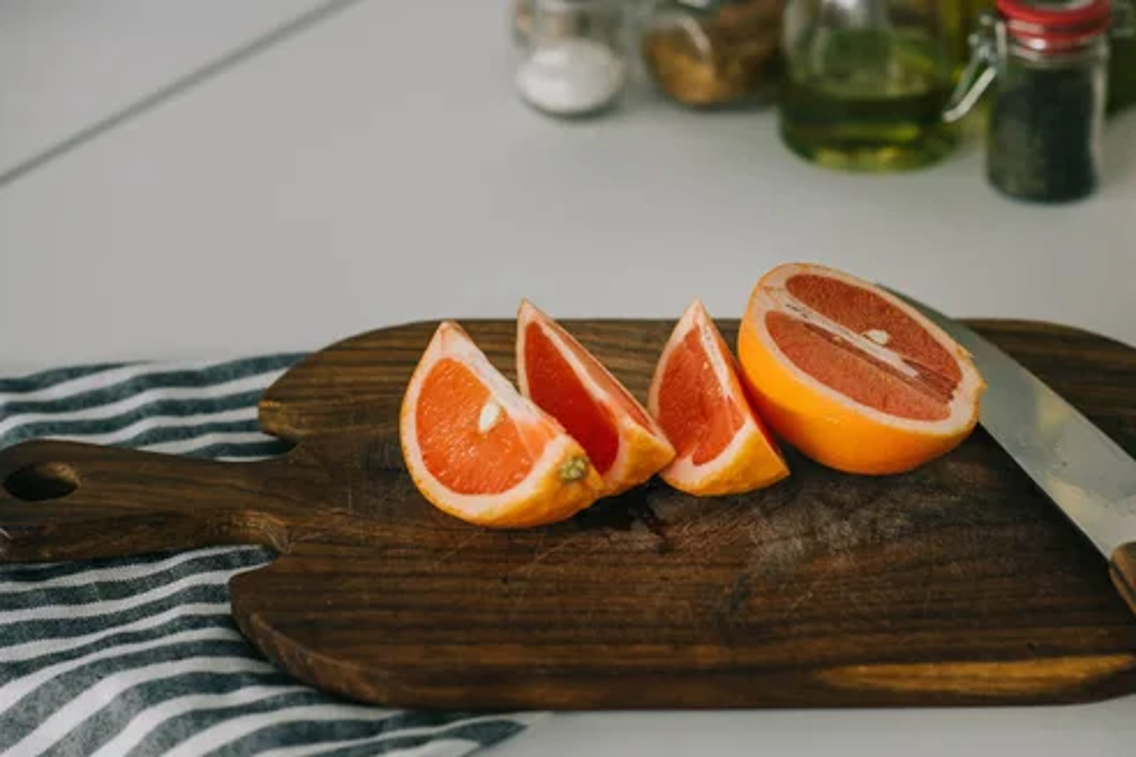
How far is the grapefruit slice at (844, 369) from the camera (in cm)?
95.8
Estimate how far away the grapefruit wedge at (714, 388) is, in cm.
96.2
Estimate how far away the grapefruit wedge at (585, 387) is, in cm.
96.5
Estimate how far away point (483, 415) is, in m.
0.94
